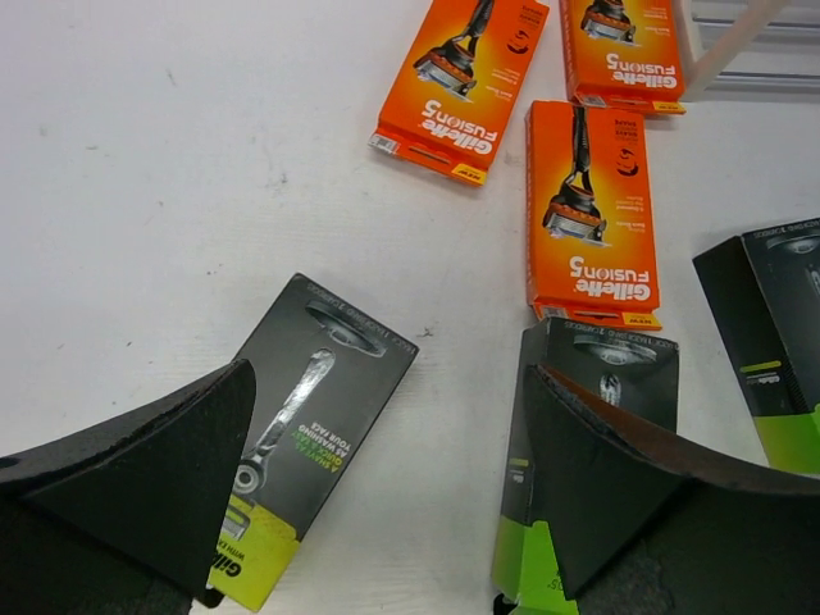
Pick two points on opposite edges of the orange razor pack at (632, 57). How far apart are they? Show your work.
Actual size ~ 10.2 cm
Edges: (565, 57), (678, 57)
Size in pixels = 678 - 565 = 113 px
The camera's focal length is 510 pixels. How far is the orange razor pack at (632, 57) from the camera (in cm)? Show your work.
Depth = focal length * actual size / size in pixels = 510 * 10.2 / 113 = 46.0 cm
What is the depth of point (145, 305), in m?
0.369
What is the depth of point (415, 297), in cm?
39.3
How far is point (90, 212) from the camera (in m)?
0.382
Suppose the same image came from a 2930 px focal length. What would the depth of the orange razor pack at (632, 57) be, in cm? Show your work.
Depth = focal length * actual size / size in pixels = 2930 * 10.2 / 113 = 264.5 cm
